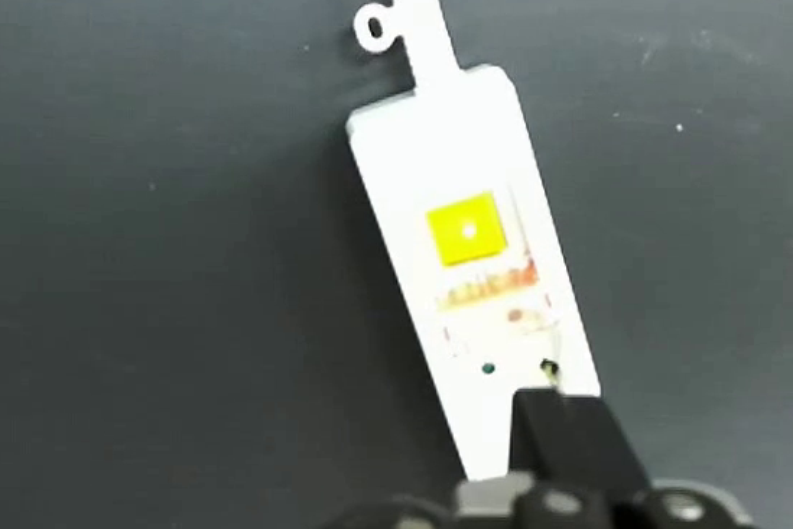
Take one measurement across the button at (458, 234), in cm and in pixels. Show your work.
Real span ≈ 2.1 cm
Opposite edges: (435, 242), (502, 220)
Span in the image = √((502 - 435)² + (242 - 220)²) = 71 px
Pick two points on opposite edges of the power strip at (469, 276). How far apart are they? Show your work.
Real span ≈ 4.9 cm
Opposite edges: (405, 299), (559, 245)
Span in the image = √((559 - 405)² + (299 - 245)²) = 163 px
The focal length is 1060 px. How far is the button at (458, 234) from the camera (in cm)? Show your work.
Depth = focal length × real span / span in the image = 1060 × 2.1 / 71 = 31.4 cm
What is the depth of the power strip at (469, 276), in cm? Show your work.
Depth = focal length × real span / span in the image = 1060 × 4.9 / 163 = 31.9 cm
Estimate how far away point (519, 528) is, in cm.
12.3
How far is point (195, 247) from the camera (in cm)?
35.4
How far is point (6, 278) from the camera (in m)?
0.355
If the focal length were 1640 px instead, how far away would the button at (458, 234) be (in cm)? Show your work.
Depth = focal length × real span / span in the image = 1640 × 2.1 / 71 = 48.5 cm
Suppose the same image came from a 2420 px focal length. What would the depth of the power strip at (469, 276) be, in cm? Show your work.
Depth = focal length × real span / span in the image = 2420 × 4.9 / 163 = 72.7 cm
